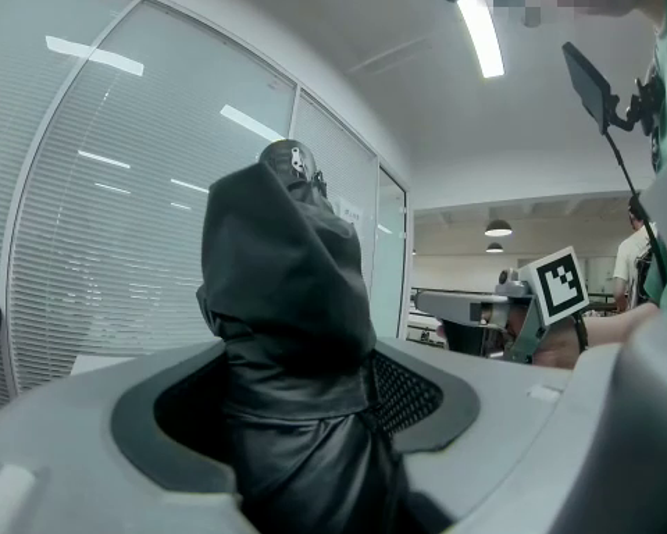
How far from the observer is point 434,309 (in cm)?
24.4

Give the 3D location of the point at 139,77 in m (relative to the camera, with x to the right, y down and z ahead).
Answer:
(-0.780, -0.777, 0.421)

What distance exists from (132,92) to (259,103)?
67.1 cm

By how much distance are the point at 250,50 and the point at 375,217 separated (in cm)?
172.1

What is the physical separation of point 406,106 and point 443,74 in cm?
64.5

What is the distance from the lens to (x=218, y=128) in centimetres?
76.1

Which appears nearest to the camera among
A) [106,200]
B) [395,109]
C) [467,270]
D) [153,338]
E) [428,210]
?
[106,200]

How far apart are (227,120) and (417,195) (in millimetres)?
2840

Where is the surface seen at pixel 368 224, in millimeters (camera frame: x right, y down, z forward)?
(334, -388, 1926)

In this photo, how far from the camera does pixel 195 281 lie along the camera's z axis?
0.762 m

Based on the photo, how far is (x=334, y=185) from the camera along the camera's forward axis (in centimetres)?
148.8

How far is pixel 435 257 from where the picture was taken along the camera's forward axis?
6119 mm

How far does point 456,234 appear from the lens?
550.2cm

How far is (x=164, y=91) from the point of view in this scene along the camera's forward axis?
525 mm

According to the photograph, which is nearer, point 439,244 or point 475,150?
point 475,150

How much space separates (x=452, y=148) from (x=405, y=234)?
1502 millimetres

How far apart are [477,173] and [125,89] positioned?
354.5 centimetres

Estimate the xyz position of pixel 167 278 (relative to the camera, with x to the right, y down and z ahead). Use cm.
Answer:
(-64.2, 6.5, 67.0)

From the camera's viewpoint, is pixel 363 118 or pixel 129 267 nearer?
pixel 129 267

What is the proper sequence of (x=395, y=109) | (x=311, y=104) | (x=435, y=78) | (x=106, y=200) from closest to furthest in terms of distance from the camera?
(x=106, y=200) < (x=311, y=104) < (x=435, y=78) < (x=395, y=109)

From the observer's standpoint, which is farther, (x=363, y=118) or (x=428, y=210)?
(x=428, y=210)

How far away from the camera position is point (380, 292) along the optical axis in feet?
7.338

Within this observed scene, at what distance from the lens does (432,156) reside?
2.847m
